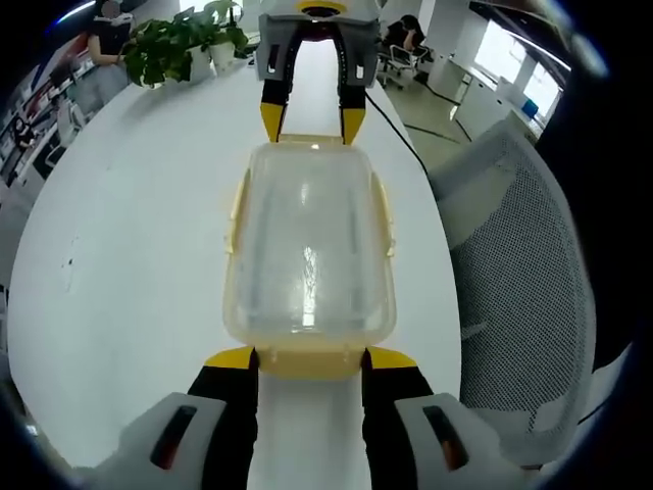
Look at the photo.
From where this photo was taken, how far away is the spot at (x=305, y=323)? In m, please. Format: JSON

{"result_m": 0.166}

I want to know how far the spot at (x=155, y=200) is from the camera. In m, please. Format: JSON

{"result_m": 0.241}

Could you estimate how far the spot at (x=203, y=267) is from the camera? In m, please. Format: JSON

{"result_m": 0.211}

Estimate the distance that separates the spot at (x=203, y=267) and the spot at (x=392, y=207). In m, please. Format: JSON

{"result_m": 0.241}

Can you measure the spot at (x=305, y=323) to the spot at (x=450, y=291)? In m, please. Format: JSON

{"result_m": 0.183}

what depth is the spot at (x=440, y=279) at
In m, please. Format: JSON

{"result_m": 0.234}

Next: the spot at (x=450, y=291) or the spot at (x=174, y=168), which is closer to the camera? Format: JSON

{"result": "spot at (x=450, y=291)"}

